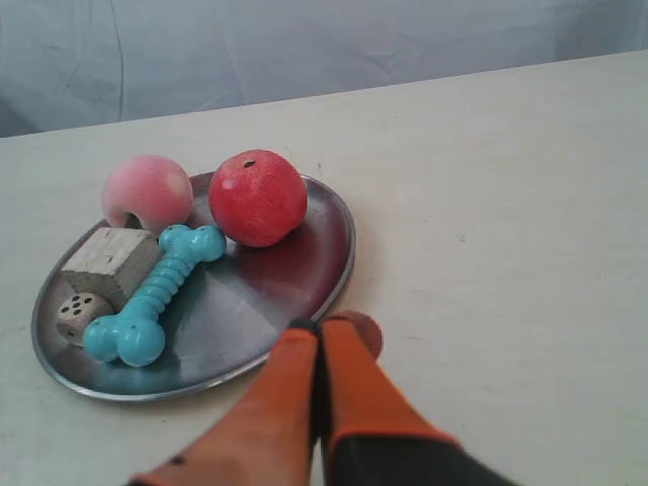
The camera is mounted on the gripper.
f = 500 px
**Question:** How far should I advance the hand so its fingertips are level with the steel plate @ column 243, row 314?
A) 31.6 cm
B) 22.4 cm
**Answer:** B) 22.4 cm

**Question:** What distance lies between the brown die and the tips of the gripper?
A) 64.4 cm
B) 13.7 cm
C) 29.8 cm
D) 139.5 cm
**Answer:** C) 29.8 cm

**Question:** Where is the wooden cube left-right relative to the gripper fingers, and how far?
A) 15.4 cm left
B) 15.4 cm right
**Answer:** A) 15.4 cm left

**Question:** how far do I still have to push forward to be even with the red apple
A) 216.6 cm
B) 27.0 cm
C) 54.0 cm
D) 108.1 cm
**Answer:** B) 27.0 cm

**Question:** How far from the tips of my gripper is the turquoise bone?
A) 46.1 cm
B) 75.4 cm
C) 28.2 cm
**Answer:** C) 28.2 cm

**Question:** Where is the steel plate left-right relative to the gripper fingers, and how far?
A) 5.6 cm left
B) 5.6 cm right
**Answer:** A) 5.6 cm left

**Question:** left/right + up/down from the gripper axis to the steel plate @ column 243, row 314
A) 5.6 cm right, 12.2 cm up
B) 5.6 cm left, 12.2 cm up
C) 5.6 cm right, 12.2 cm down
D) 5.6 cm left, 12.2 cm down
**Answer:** D) 5.6 cm left, 12.2 cm down

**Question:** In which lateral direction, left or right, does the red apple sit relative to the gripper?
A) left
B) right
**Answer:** A) left

